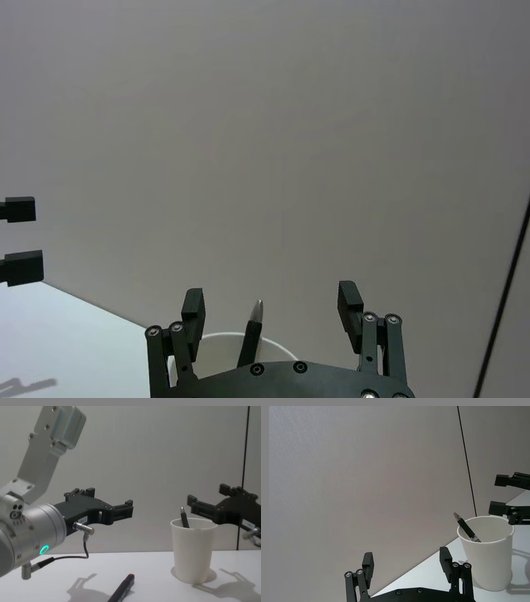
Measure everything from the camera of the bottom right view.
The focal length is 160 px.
Does the spot at (409, 584) appear deeper in the image than the cup @ (487, 555)? (yes/no)
Yes

What's the length of the vector from the spot at (522, 549) to the cup @ (487, 555)?
0.171 metres

Kindly provide the distance between the spot at (365, 528) and the spot at (409, 584).
0.159 metres

which one closer to camera, the spot at (459, 438) or the spot at (522, 549)?
The spot at (522, 549)

